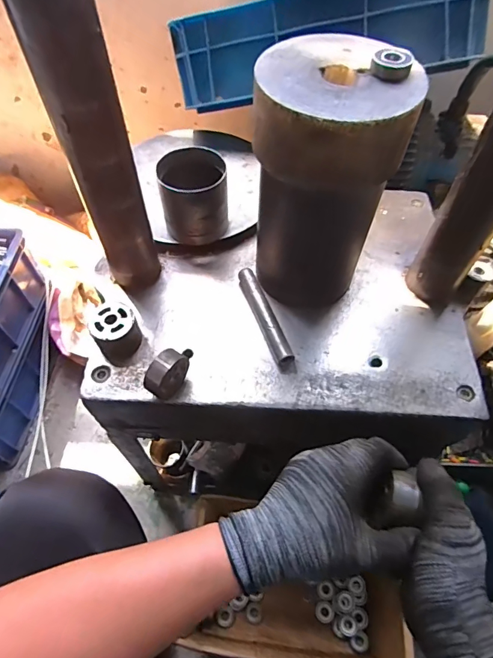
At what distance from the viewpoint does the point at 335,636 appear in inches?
25.83

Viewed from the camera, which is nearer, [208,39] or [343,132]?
[343,132]

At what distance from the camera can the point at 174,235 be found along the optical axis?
21.78 inches

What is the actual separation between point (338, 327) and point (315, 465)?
21.3 cm

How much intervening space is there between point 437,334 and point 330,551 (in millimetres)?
305

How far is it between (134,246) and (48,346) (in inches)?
20.58

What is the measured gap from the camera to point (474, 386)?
468 mm

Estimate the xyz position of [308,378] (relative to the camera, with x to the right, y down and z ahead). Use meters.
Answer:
(0.071, 0.056, 0.471)

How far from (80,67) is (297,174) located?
197 mm

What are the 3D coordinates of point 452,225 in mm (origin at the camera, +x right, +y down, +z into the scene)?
(226, -114, 447)

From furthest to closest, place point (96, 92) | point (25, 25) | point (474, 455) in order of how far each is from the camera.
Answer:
point (474, 455)
point (96, 92)
point (25, 25)

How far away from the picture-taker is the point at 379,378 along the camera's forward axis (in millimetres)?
473

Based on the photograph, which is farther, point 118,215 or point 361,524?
point 118,215

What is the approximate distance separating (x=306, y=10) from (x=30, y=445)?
0.908 m

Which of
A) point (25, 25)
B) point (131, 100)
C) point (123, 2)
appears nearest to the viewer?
point (25, 25)

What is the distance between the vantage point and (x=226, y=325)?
20.27 inches

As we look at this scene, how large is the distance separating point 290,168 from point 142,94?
0.706 metres

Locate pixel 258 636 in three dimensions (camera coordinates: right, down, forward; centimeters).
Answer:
(1.9, 49.7, 65.9)

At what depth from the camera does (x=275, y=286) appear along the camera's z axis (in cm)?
51.2

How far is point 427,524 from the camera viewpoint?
31.8cm

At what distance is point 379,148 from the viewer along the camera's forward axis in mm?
334

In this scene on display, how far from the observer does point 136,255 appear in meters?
0.502

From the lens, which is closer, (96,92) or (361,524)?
(361,524)
